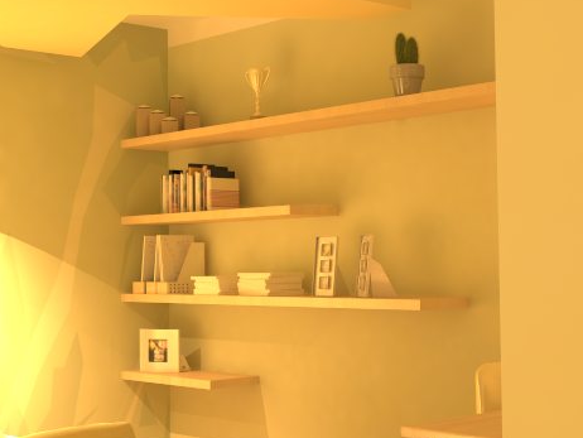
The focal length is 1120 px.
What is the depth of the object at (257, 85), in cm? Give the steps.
Edge pixels: (260, 68), (251, 117)
Real span ≈ 23.5 cm
Span in pixels = √((260 − 251)² + (117 − 68)²) = 50 px
Distance from the camera = focal length × real span ÷ span in pixels = 1120 × 23.5 ÷ 50 = 526.4 cm
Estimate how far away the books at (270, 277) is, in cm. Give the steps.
Edge pixels: (238, 276), (303, 276)
Real span ≈ 30.4 cm
Span in pixels = 303 − 238 = 65 px
Distance from the camera = focal length × real span ÷ span in pixels = 1120 × 30.4 ÷ 65 = 523.8 cm
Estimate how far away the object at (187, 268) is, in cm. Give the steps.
Edge pixels: (204, 243), (157, 293)
Real span ≈ 34.7 cm
Span in pixels = √((204 − 157)² + (293 − 243)²) = 69 px
Distance from the camera = focal length × real span ÷ span in pixels = 1120 × 34.7 ÷ 69 = 563.2 cm
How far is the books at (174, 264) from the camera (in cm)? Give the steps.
Edge pixels: (168, 235), (166, 293)
Real span ≈ 29.8 cm
Span in pixels = √((168 − 166)² + (293 − 235)²) = 58 px
Distance from the camera = focal length × real span ÷ span in pixels = 1120 × 29.8 ÷ 58 = 575.4 cm
